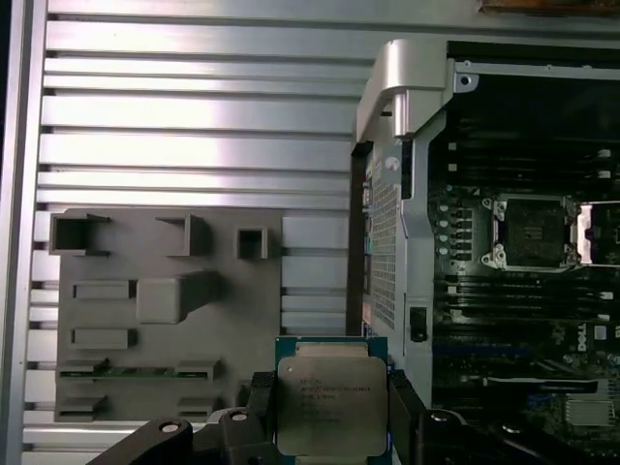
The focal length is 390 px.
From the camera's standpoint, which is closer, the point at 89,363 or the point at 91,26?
the point at 89,363

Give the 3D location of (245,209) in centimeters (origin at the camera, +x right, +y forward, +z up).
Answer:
(-6.2, 38.5, 2.7)

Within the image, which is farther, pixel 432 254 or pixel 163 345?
pixel 163 345

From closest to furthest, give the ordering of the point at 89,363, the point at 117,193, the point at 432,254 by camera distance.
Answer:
the point at 432,254
the point at 89,363
the point at 117,193

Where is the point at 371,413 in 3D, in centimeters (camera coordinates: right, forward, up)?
(2.4, 14.7, -6.8)

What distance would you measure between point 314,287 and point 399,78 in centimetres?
22.2

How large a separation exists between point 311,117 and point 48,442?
417 millimetres

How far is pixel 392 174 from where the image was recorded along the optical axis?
0.782 ft

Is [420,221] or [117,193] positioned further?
[117,193]

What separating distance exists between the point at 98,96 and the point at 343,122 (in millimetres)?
255

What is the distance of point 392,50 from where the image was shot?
0.229m

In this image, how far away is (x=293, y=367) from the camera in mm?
149

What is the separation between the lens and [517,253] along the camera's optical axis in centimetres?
37.0

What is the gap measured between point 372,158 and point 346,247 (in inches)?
3.75

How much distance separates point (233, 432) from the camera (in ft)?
0.332

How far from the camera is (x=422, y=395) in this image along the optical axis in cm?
21.6

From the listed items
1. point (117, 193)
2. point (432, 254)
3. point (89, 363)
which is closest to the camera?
point (432, 254)

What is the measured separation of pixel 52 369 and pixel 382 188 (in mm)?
366

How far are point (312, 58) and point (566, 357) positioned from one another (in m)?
0.392

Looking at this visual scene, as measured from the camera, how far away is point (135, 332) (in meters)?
0.375

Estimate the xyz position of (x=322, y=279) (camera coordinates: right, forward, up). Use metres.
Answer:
(0.014, 0.389, -0.043)

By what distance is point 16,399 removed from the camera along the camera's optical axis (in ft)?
1.240

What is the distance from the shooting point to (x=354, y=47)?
1.314ft
